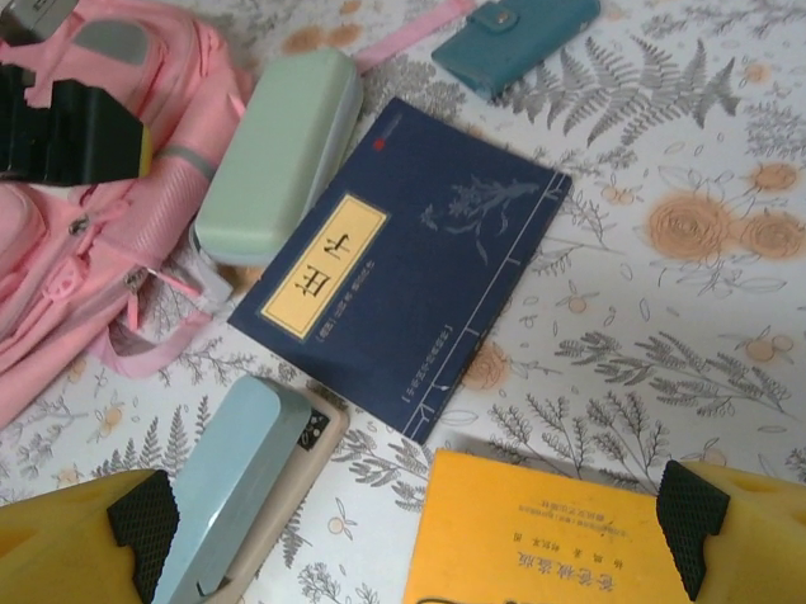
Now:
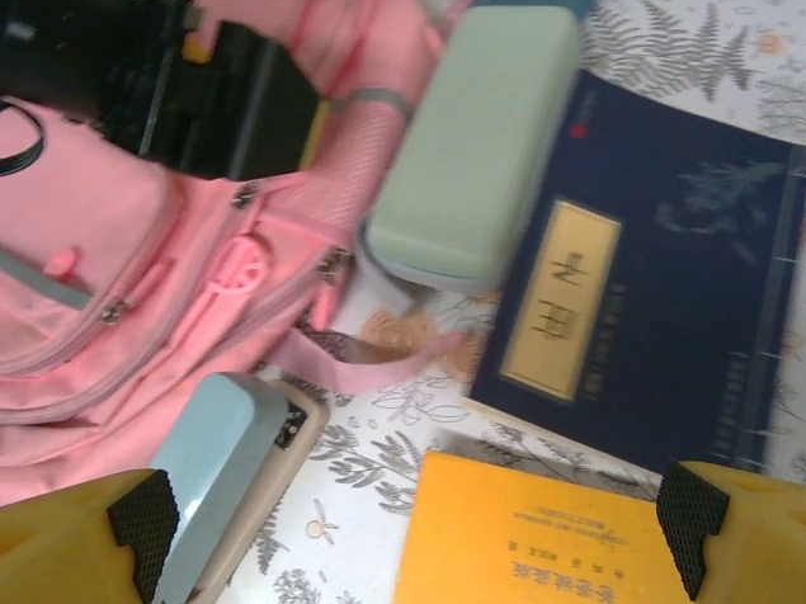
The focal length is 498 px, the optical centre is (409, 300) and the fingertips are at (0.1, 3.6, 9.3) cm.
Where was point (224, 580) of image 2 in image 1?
[252, 573]
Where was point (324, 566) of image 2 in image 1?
[343, 560]
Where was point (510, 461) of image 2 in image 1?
[517, 460]
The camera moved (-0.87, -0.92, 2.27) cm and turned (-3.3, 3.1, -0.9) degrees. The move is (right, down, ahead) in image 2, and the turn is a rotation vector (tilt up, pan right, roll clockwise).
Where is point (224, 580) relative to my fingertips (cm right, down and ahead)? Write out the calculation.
In image 1: (252, 573)
Lens distortion: small
Without the rotation = (252, 573) rotated by (3.3, -3.1, 0.9) degrees = (223, 539)
Disparity in y = 539 − 580 = -41 px
Pixels from centre = 539 − 300 = 239 px
Depth = (focal length × move down − pixels from centre × move ahead) / disparity = (498 × (-0.92) − 239 × 2.27) / (-41) = (-458.16 − 542.53) / (-41) = -1000.69 / (-41) = 24.4 cm
Right of the camera ≈ -9.2 cm
Down from the camera ≈ 13.9 cm
Offset = (right, down, depth) − fingertips = (-9.2, 13.9, 24.4) − (0.1, 3.6, 9.3) = (-9.3, 10.3, 15.1) cm
Between the fingers? no
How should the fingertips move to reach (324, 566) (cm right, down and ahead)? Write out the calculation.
In image 1: (343, 560)
Lens distortion: small
Without the rotation = (343, 560) rotated by (3.3, -3.1, 0.9) degrees = (314, 525)
Disparity in y = 525 − 566 = -41 px
Pixels from centre = 525 − 300 = 225 px
Depth = (focal length × move down − pixels from centre × move ahead) / disparity = (498 × (-0.92) − 225 × 2.27) / (-41) = (-458.16 − 510.75) / (-41) = -968.91 / (-41) = 23.6 cm
Right of the camera ≈ -4.1 cm
Down from the camera ≈ 12.8 cm
Offset = (right, down, depth) − fingertips = (-4.1, 12.8, 23.6) − (0.1, 3.6, 9.3) = (-4.2, 9.2, 14.3) cm
Between the fingers? no
